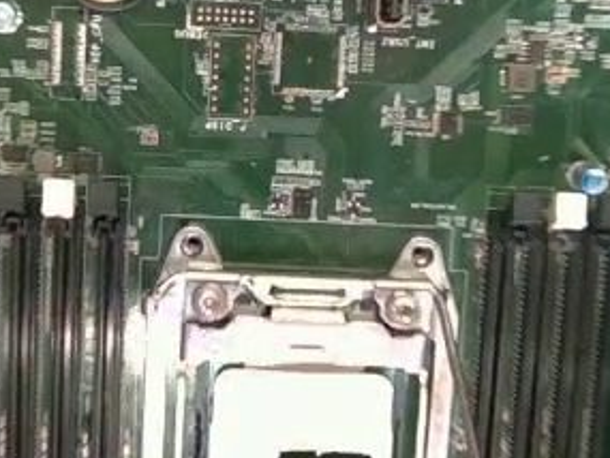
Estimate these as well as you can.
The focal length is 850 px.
Judging by eye, the cpu at pixel column 305, row 411 is 8.2 inches from the camera.
Seen from the camera, the green motherboard at pixel column 296, row 97 lies at a depth of 8.1 inches.
Relative to the camera, the point at column 43, row 161 sits at a depth of 7.9 inches.
Seen from the camera, the point at column 82, row 82 lies at a depth of 7.9 inches.
